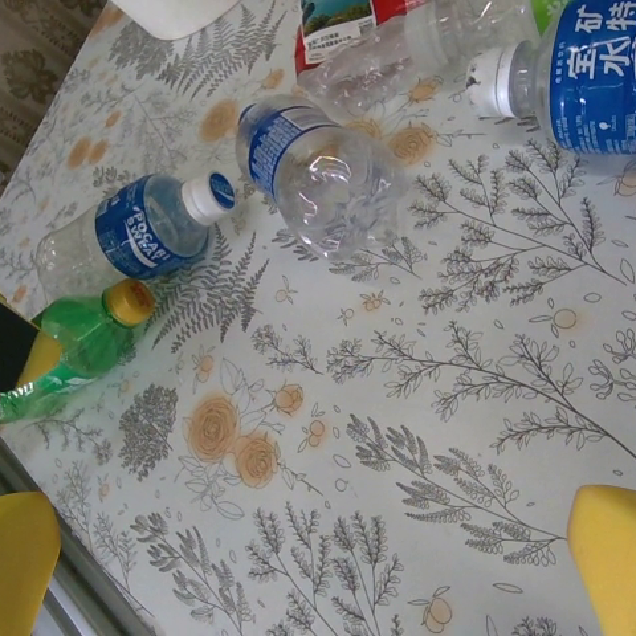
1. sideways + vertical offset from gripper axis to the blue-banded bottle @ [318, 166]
Right by 6 millimetres / up by 33 millimetres
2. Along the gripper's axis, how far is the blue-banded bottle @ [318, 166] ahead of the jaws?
Approximately 180 millimetres
